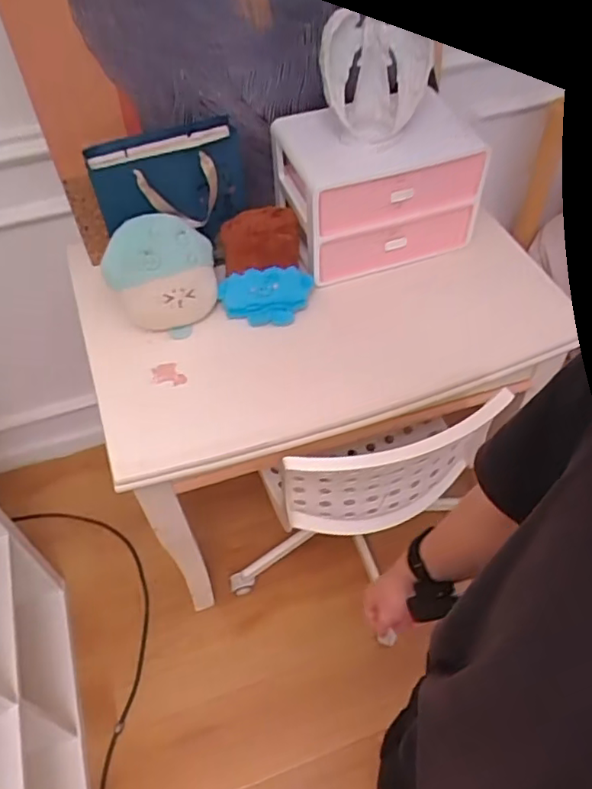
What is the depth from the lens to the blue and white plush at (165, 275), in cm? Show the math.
Edge pixels: (157, 213), (157, 332)
Physical span across the line of sight ≈ 21.9 cm
Span in the image = 332 − 213 = 119 px
Focal length ≈ 610 px
Depth = focal length × physical span / span in the image = 610 × 21.9 / 119 = 112.3 cm
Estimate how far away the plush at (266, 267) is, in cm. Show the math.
Edge pixels: (265, 207), (265, 326)
Physical span across the line of sight ≈ 23.0 cm
Span in the image = 326 − 207 = 119 px
Depth = focal length × physical span / span in the image = 610 × 23.0 / 119 = 117.9 cm
